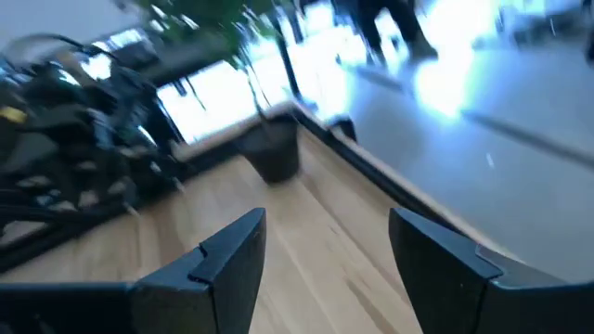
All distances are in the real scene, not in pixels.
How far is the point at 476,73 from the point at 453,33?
2.825 ft

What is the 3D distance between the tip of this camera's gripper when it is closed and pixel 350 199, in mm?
406

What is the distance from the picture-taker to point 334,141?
0.63m

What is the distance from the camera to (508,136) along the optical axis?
5.881 ft

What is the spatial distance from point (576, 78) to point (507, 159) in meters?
1.01

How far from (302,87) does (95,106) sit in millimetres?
2682

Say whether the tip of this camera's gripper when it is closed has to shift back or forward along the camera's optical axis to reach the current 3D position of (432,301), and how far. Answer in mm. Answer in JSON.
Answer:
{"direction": "back", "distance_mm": 32}

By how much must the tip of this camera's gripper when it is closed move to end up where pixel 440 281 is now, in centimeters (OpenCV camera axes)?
(2.4, 1.0, -3.5)

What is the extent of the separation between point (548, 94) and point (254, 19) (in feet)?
7.73

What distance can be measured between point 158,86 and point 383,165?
762mm

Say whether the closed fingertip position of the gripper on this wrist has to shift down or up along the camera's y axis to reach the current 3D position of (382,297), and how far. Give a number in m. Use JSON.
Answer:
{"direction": "down", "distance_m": 0.141}

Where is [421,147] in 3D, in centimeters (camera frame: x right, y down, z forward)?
(76.6, -12.8, 191.5)

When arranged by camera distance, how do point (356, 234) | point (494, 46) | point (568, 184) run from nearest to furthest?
point (356, 234) < point (568, 184) < point (494, 46)

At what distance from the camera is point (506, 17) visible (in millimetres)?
2818

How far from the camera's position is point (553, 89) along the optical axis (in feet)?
6.63

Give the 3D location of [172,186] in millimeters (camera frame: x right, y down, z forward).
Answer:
(-288, 42, 662)

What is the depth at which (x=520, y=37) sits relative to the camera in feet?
8.71

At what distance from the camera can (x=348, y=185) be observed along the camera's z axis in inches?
21.03

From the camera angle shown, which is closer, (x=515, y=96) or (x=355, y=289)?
(x=355, y=289)

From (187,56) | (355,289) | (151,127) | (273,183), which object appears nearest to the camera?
(355,289)

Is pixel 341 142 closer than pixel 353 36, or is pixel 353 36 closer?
pixel 341 142

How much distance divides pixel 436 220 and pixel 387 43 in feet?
10.88

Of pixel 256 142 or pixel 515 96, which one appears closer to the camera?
pixel 256 142

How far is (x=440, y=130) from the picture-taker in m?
2.01

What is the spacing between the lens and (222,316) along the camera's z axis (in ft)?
0.20

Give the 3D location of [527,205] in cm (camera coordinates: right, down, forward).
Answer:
(106.1, 17.7, 139.7)

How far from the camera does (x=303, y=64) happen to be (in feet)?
11.02
